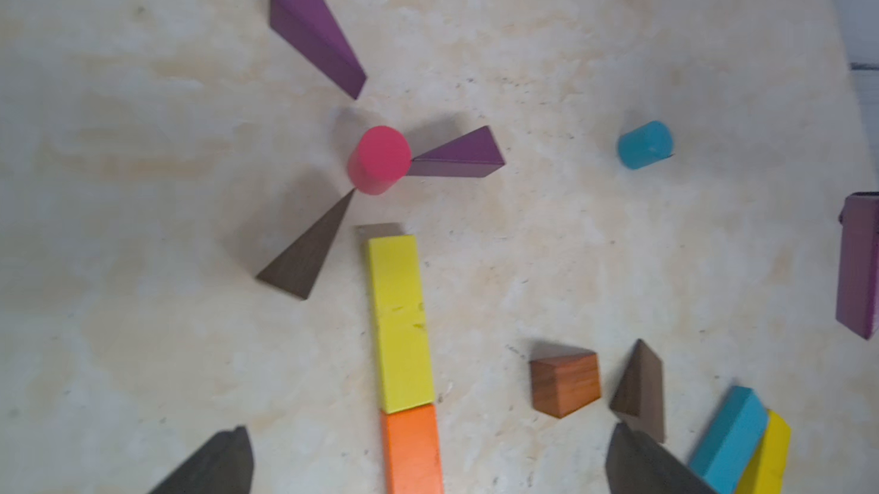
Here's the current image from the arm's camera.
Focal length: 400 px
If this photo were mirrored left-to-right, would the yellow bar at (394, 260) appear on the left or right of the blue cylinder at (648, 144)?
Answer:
Right
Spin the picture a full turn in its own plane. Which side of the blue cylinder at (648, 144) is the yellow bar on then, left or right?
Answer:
Left
